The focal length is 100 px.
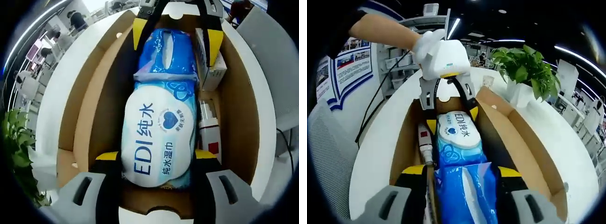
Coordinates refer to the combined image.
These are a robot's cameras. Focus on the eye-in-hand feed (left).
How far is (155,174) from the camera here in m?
0.081

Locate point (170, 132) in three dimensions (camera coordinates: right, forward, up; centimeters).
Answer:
(1.5, 8.7, -2.2)

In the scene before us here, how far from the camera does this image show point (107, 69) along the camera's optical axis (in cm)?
10.7

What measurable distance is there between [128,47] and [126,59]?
0.074 feet

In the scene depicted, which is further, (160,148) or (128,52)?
(128,52)

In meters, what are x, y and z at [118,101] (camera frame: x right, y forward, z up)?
(-0.043, 0.117, 0.008)

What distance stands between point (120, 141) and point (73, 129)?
14.4 centimetres

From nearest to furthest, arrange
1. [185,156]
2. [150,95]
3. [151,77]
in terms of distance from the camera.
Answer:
[185,156]
[150,95]
[151,77]

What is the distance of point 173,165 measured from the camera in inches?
3.16

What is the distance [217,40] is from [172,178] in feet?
0.502

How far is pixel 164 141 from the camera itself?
8.6 centimetres

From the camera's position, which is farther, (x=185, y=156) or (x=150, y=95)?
(x=150, y=95)

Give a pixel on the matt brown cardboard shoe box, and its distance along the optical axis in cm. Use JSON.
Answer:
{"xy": [93, 102], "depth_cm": 9.9}

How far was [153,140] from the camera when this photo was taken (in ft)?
0.289

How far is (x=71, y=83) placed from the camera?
10.25 inches

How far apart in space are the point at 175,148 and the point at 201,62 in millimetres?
142

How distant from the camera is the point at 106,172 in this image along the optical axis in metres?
0.060

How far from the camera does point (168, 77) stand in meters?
0.120
